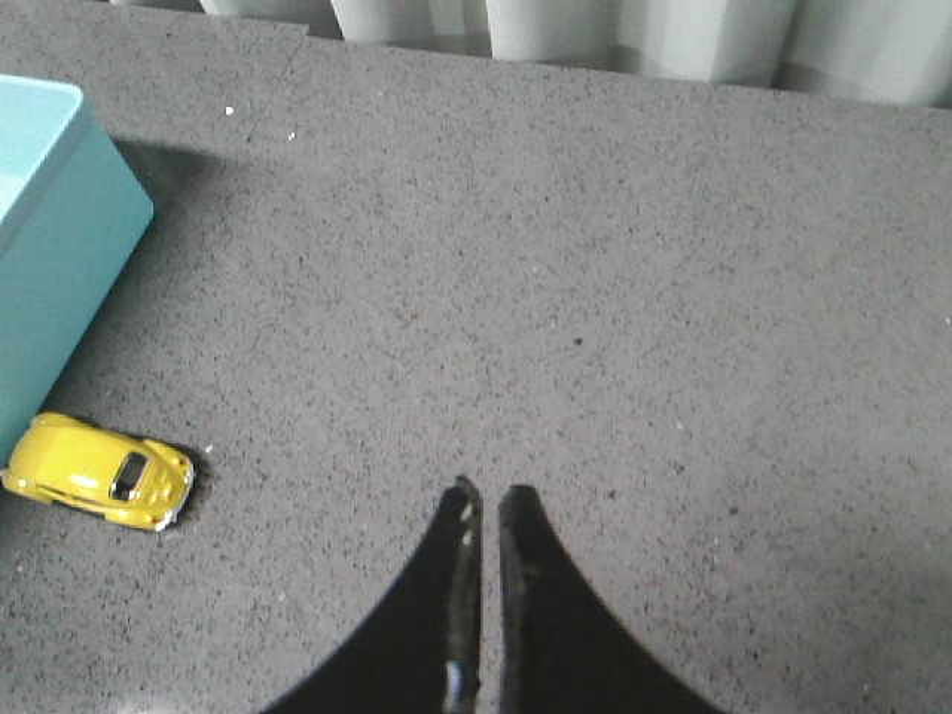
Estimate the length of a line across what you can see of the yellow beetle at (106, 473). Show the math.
Actual span ≈ 9.9 cm
Opposite edges: (15, 447), (187, 496)
Apparent span = √((187 - 15)² + (496 - 447)²) = 179 px
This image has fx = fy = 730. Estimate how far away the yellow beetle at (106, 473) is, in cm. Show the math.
Depth = focal length × actual span / apparent span = 730 × 9.9 / 179 = 40.4 cm
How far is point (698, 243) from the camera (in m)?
0.439
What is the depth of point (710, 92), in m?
0.491
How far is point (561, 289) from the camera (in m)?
0.437
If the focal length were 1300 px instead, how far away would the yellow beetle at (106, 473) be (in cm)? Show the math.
Depth = focal length × actual span / apparent span = 1300 × 9.9 / 179 = 71.9 cm
